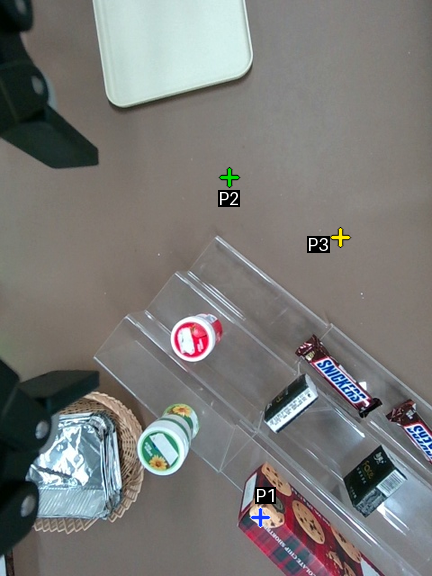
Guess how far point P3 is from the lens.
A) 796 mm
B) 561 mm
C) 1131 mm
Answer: B
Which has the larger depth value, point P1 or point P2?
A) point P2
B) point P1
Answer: A
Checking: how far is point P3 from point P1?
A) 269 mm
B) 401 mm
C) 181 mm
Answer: B
